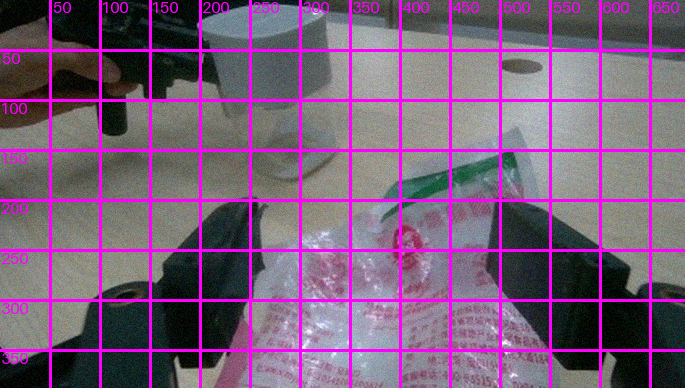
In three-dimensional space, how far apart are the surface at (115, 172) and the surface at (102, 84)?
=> 79 millimeters
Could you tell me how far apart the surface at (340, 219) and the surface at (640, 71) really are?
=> 403 millimeters
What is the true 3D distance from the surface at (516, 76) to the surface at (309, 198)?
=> 303 millimeters
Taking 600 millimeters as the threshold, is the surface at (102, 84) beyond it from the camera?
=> no
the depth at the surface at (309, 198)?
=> 271 millimeters
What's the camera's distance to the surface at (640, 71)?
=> 397 millimeters
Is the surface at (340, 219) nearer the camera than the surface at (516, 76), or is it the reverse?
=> the surface at (340, 219)
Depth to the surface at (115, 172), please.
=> 321 millimeters
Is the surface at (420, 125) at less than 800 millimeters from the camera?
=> yes
